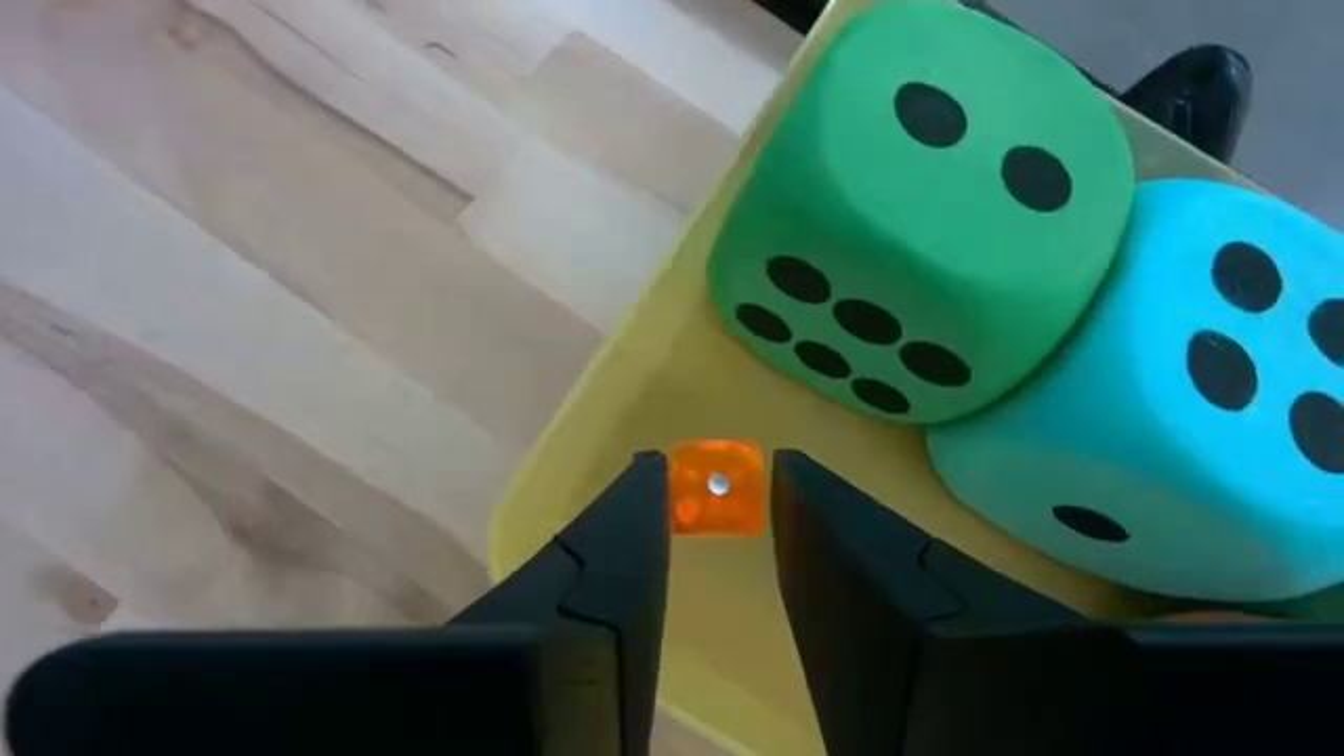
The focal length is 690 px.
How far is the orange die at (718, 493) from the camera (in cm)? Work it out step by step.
Real size ≈ 1.4 cm
Opposite edges: (718, 439), (718, 534)
Size in pixels = 534 − 439 = 95 px
Depth = focal length × real size / size in pixels = 690 × 1.4 / 95 = 10.2 cm
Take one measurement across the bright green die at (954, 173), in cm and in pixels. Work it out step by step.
Real size ≈ 10.2 cm
Opposite edges: (833, 398), (1028, 38)
Size in pixels = √((1028 − 833)² + (398 − 38)²) = 409 px
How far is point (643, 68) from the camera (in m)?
0.238
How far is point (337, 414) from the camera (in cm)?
19.3
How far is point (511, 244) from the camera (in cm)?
21.4
